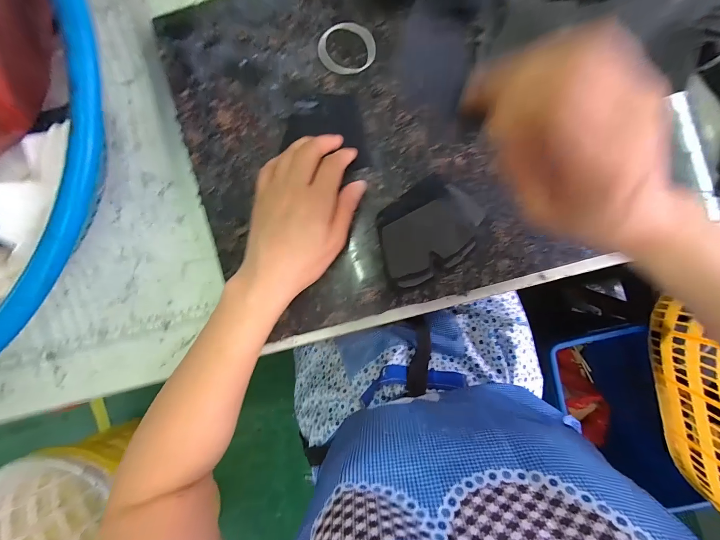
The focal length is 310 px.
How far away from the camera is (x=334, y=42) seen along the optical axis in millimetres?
311

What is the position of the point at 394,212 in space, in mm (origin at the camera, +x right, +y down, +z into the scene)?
(34, -58, 314)

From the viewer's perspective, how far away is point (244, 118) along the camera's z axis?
322 millimetres

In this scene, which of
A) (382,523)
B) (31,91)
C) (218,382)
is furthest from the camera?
(31,91)

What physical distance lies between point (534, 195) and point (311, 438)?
1.229 feet

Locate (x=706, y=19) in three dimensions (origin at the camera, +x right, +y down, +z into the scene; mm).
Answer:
(303, -219, 271)

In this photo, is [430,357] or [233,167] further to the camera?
[430,357]

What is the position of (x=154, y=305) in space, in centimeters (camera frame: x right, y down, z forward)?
(-23.3, 4.0, 35.3)

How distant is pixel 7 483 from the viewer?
2.888 ft

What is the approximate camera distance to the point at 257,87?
0.319 metres

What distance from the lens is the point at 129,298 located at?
0.355 m

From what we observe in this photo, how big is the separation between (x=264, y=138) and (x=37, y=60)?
206mm

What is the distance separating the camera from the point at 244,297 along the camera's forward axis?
242 millimetres

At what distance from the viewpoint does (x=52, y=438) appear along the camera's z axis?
1.361m

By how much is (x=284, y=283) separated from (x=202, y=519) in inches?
7.85

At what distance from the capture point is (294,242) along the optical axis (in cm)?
25.2

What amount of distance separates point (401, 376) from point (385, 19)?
376 mm

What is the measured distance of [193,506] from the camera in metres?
0.247

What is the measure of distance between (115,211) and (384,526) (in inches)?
15.65

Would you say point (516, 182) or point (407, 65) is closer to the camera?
point (516, 182)

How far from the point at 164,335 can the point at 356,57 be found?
36.4 cm

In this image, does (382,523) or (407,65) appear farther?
(407,65)

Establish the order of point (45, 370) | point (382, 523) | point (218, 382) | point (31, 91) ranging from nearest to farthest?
point (382, 523), point (218, 382), point (31, 91), point (45, 370)
